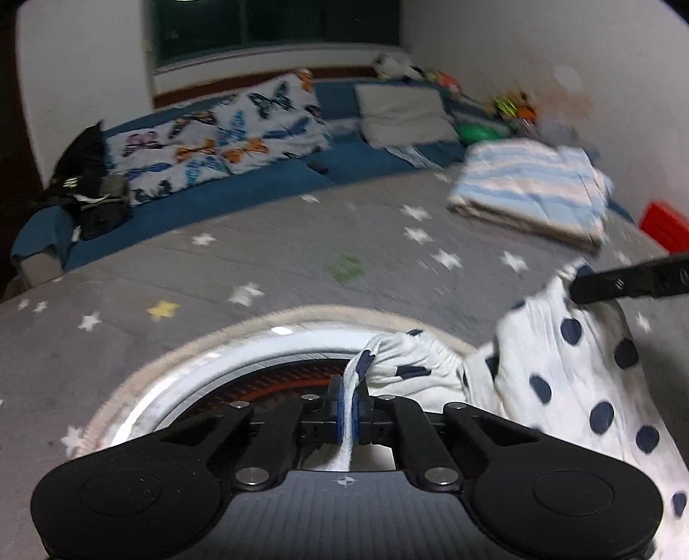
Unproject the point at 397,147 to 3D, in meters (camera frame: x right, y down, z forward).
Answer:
(0.294, -0.754, 1.726)

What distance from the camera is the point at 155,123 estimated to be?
1256 mm

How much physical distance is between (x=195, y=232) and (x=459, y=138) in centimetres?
183.4

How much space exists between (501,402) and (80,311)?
14.61 inches

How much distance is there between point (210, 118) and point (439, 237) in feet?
4.75

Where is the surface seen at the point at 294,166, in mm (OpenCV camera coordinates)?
(-236, -539, 1468)

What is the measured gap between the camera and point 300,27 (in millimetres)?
1914

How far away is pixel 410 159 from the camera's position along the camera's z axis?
159.4cm

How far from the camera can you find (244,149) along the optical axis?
1433 millimetres

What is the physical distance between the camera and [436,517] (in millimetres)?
45

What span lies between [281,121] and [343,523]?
1.70m

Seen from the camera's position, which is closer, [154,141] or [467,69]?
[154,141]

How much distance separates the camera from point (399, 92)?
1701 millimetres

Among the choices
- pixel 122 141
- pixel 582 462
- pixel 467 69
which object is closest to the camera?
pixel 582 462

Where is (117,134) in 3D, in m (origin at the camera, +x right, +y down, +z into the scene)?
(-1.096, -0.726, 1.180)

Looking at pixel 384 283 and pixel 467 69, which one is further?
pixel 467 69

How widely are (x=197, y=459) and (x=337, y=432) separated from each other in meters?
0.04

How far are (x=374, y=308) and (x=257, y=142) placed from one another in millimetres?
1458

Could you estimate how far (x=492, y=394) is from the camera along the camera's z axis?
0.18m

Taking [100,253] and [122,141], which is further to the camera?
[122,141]

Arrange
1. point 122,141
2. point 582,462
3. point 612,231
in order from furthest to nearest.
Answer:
point 122,141 → point 612,231 → point 582,462

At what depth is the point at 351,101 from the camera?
167.2 centimetres

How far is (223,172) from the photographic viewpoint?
4.475 feet
